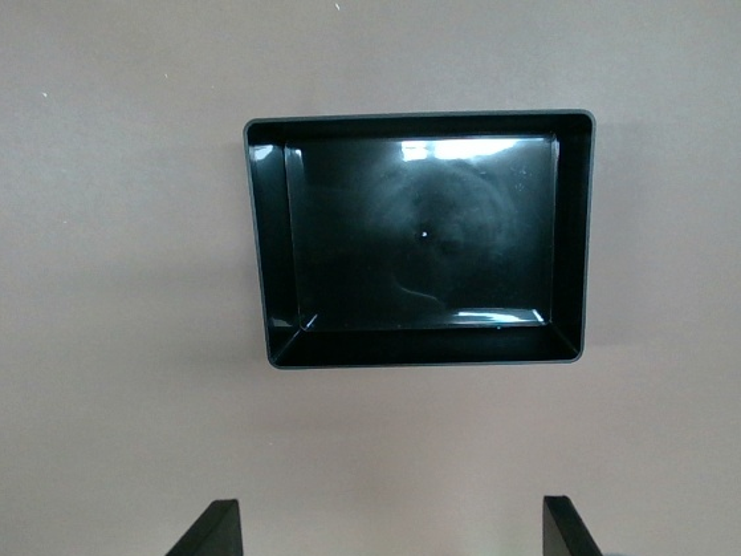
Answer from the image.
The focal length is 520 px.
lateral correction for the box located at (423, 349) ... Right
